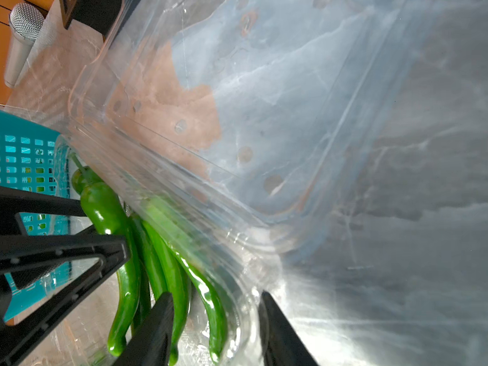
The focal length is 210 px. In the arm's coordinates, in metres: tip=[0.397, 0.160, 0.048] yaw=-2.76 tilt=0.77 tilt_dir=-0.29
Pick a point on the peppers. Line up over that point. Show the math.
Peppers: at (174, 276)
Going straight down, the gripper lands at: (251, 276)
Gap right in the picture ≈ -0.045 m
Gap up in the picture ≈ -0.006 m
Picture right, in the arm's axes = (cos(yaw), sin(yaw)) = (cos(-2.76), sin(-2.76)) = (-0.928, -0.372)
Picture up, in the arm's axes = (-sin(yaw), cos(yaw)) = (0.372, -0.928)
Move = gap right × picture right + gap up × picture up = -0.045 × (-0.928, -0.372) + (-0.006) × (0.372, -0.928) = (0.040, 0.022) m
Target = tip + move = (0.397, 0.160) + (0.040, 0.022) = (0.437, 0.182) m
Length of the move = √(0.040² + 0.022²) = 0.046 m
Already lined up (within 0.02 m)? 0.046 ≥ 0.02, so no
